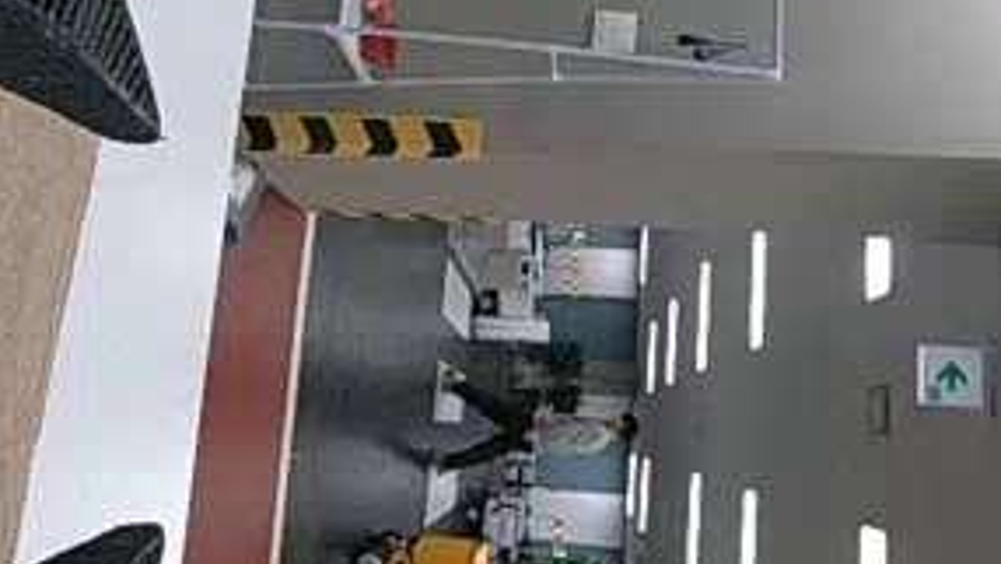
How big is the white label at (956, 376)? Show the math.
Physical size: about 23.4 cm
Edge pixels: (918, 376), (985, 376)
Apparent size = 985 - 918 = 67 px
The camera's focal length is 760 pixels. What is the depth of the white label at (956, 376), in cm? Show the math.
Depth = focal length * physical size / apparent size = 760 * 23.4 / 67 = 265.4 cm
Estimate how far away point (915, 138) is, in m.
2.03
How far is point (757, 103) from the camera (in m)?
2.10
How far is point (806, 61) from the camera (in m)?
2.10
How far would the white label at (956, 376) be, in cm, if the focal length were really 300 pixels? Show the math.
Depth = focal length * physical size / apparent size = 300 * 23.4 / 67 = 104.8 cm
